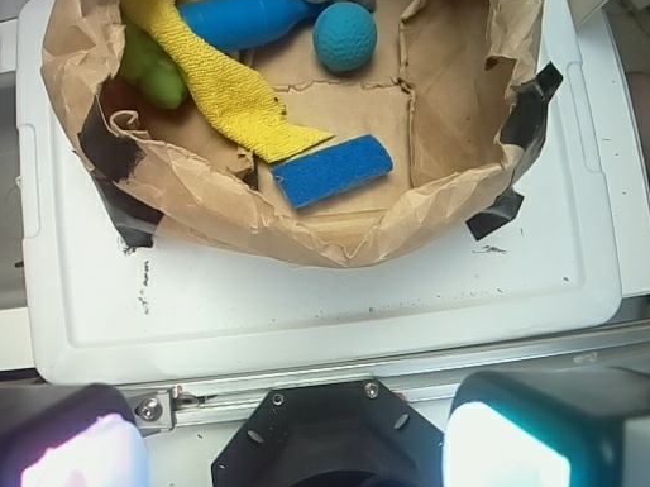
To reach the blue sponge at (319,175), which vertical direction in the picture must the teal ball travel?
down
To bring the teal ball to the yellow cloth at (232,92), is the motion to the right or to the left in the image?
left
Is the teal ball too broad to fit between fingers with a 2.3 centimetres opening?
yes
The location of the blue sponge at (319,175): how do I move the yellow cloth at (232,92) there, using the camera's left/right, up/down and forward/back?
5.4 centimetres right; 5.1 centimetres down; 0.3 centimetres forward
With the gripper fingers opening to 5.8 centimetres, is the blue sponge too wide to fit between them?
no
